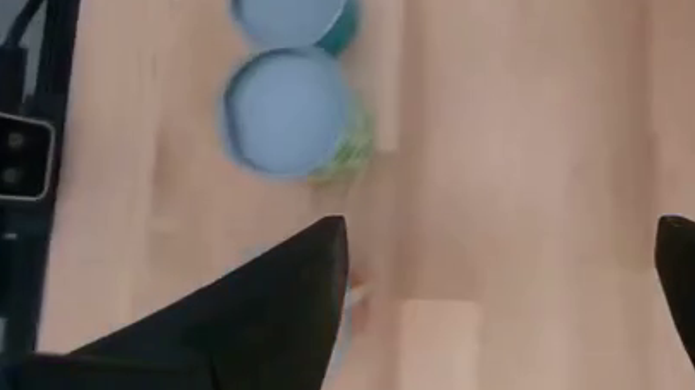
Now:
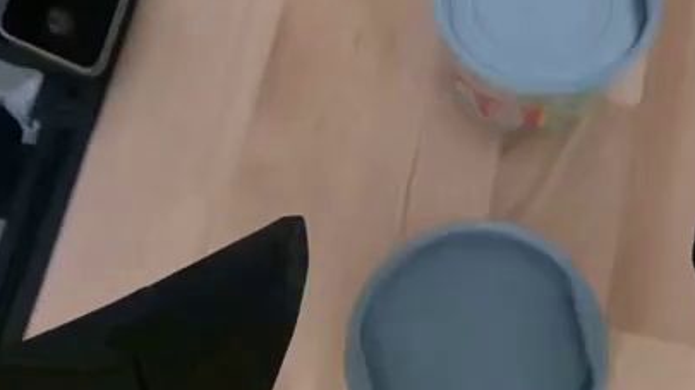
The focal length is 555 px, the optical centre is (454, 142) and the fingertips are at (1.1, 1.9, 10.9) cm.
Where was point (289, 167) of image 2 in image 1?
[182, 232]
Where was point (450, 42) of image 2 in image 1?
[239, 163]
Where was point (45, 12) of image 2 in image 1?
[1, 173]
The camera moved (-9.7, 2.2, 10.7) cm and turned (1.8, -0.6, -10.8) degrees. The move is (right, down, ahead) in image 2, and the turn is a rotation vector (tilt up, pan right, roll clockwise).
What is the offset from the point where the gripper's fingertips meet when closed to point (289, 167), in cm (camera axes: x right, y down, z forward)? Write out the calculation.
In image 1: (182, 232)
Lens distortion: small
With the camera's turn undone = (182, 232) rotated by (-1.8, 0.6, 10.8) degrees = (174, 197)
Parallax in x = 174 - 289 = -115 px
Pixels from centre = 174 - 454 = -280 px
Depth = (focal length * move right - pixels from centre * move ahead) / parallax = (555 * (-9.7) - (-280) * 10.7) / (-115) = (-5383.5 - (-2996)) / (-115) = -2387.5 / (-115) = 20.8 cm
Right of the camera = (x - centre x) * depth / focal length = (289 - 454) * 20.8 / 555 = -6.2 cm
Down from the camera = (y - centre y) * depth / focal length = (167 - 142) * 20.8 / 555 = 0.9 cm
From the fingertips = (right, down, depth) - fingertips = (-6.2, 0.9, 20.8) - (1.1, 1.9, 10.9) = (-7.3, -1.0, 9.9) cm
If I closed now, would that point be between the fingertips? no
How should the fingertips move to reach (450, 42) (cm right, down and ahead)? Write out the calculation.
In image 1: (239, 163)
Lens distortion: small
With the camera's turn undone = (239, 163) rotated by (-1.8, 0.6, 10.8) degrees = (244, 140)
Parallax in x = 244 - 450 = -206 px
Pixels from centre = 244 - 454 = -210 px
Depth = (focal length * move right - pixels from centre * move ahead) / parallax = (555 * (-9.7) - (-210) * 10.7) / (-206) = (-5383.5 - (-2247)) / (-206) = -3136.5 / (-206) = 15.2 cm
Right of the camera = (x - centre x) * depth / focal length = (450 - 454) * 15.2 / 555 = -0.1 cm
Down from the camera = (y - centre y) * depth / focal length = (42 - 142) * 15.2 / 555 = -2.7 cm
From the fingertips = (right, down, depth) - fingertips = (-0.1, -2.7, 15.2) - (1.1, 1.9, 10.9) = (-1.2, -4.6, 4.3) cm
If I closed now, would that point be between the fingertips? no
